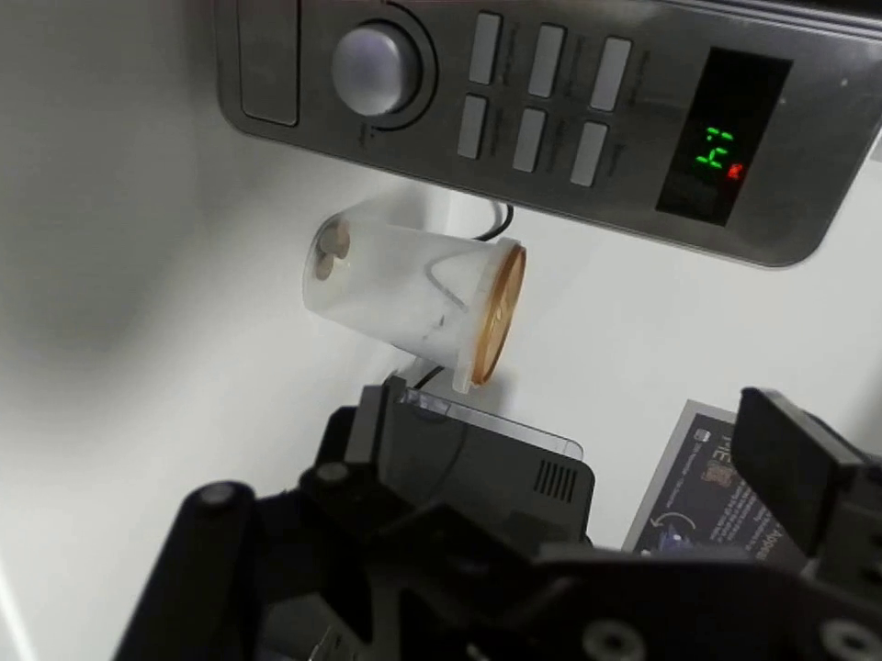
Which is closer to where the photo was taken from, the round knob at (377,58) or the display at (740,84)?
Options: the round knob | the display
the display
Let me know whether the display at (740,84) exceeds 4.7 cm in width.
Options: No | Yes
No
